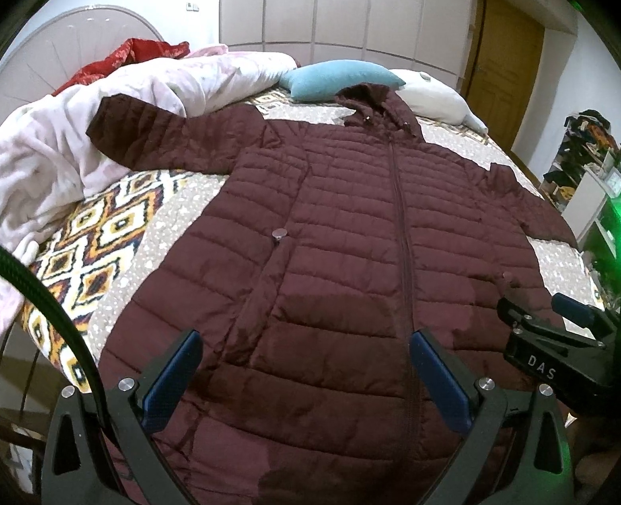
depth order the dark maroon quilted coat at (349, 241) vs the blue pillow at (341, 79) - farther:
The blue pillow
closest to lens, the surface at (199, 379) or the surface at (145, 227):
The surface at (199, 379)
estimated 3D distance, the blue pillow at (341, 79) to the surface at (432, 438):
940 millimeters
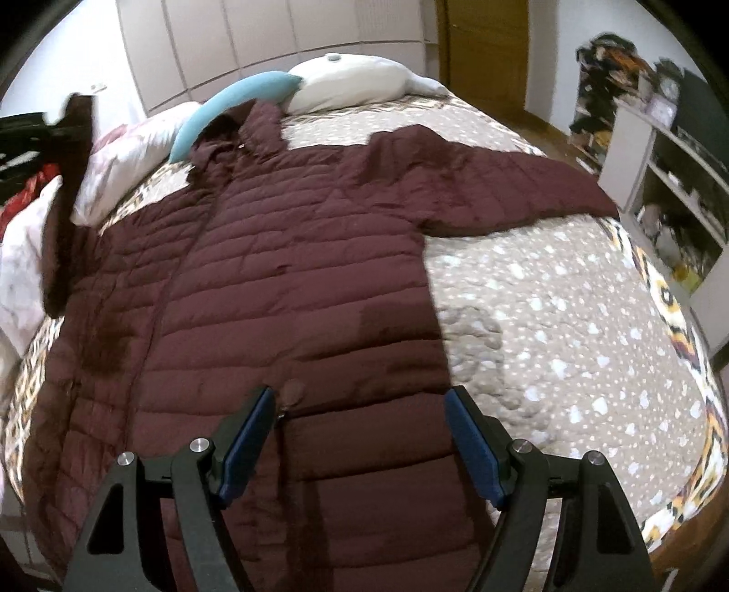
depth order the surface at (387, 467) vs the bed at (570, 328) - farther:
The bed at (570, 328)
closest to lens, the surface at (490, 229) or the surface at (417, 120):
The surface at (490, 229)
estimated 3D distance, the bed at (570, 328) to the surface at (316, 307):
206 millimeters
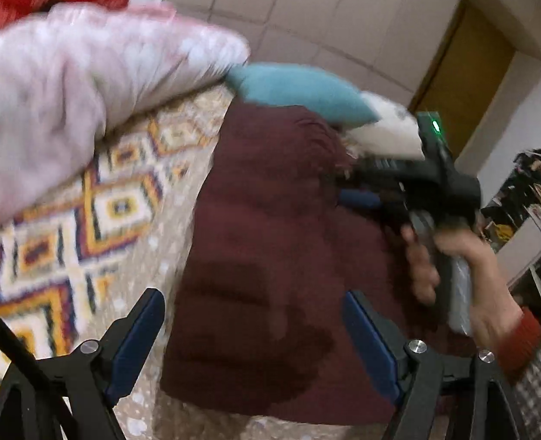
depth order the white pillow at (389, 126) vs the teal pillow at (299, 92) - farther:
The white pillow
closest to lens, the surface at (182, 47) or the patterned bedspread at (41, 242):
The patterned bedspread at (41, 242)
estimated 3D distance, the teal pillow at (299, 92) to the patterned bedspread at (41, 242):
694 millimeters
